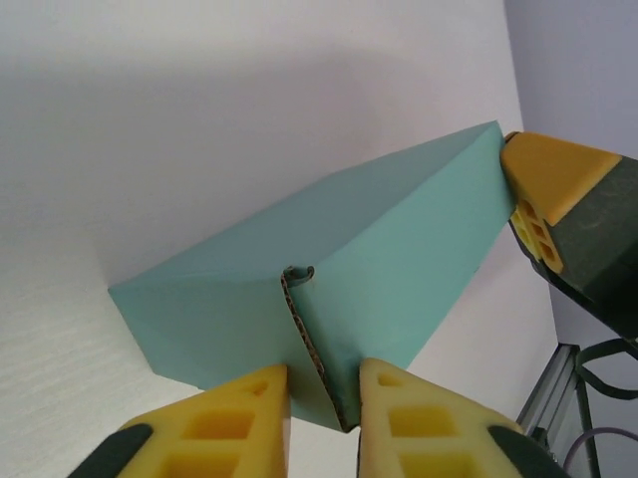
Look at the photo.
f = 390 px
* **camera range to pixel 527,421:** 486 millimetres
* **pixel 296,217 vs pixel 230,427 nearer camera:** pixel 230,427
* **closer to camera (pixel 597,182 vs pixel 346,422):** pixel 346,422
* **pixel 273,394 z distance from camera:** 74 millimetres
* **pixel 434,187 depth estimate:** 126 millimetres
